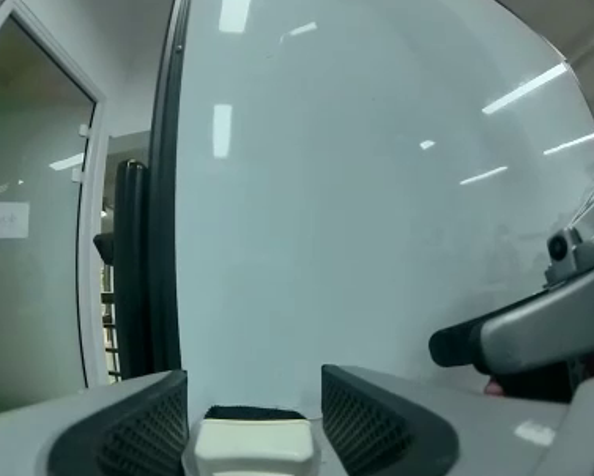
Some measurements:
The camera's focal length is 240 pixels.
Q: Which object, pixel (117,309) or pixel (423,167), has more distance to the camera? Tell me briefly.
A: Pixel (423,167) is farther.
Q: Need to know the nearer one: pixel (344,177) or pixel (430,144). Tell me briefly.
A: Pixel (344,177), by the look of it.
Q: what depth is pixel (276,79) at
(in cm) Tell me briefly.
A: About 18.0 centimeters.
